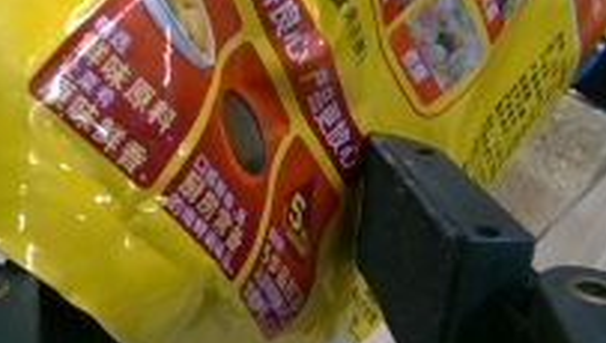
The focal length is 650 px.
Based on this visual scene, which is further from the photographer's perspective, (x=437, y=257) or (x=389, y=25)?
(x=389, y=25)

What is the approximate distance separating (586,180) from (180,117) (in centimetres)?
18.5

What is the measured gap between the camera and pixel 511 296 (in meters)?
0.082

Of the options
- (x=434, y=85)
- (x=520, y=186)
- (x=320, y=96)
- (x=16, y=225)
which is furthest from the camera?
(x=520, y=186)

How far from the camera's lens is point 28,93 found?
7.2cm

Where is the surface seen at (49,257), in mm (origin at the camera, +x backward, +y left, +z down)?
(-75, 31, 10)

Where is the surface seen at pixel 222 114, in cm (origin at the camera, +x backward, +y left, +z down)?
(-8.7, 1.1, -0.8)

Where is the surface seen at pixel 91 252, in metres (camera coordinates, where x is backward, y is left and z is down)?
(-0.077, 0.026, 0.010)

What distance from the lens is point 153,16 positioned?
3.10 inches

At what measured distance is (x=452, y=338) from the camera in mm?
83

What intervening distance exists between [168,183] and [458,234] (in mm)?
36

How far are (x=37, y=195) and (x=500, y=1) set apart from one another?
0.102 metres

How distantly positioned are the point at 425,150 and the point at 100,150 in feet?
0.165

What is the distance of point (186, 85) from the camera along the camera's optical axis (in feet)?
0.269

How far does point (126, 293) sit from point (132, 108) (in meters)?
0.023

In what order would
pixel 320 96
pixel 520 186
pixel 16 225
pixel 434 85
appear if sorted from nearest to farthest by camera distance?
1. pixel 16 225
2. pixel 320 96
3. pixel 434 85
4. pixel 520 186

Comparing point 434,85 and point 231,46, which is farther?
point 434,85

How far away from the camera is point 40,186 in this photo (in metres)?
0.074

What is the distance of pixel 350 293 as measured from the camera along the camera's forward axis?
124 millimetres

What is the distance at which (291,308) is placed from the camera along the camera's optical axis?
104 mm

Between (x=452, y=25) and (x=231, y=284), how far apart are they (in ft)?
0.195

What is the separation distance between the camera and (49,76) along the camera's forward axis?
73 millimetres
